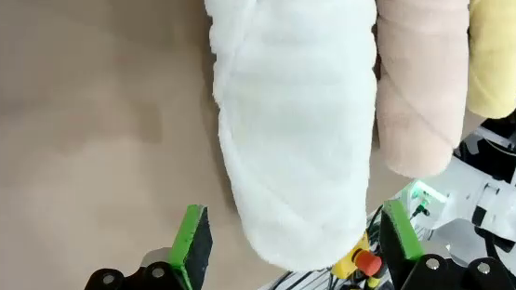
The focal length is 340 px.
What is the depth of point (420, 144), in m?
0.27
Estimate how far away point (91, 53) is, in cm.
14.6
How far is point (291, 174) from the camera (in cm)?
16.5
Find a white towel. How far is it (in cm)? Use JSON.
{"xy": [292, 69], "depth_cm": 14.2}
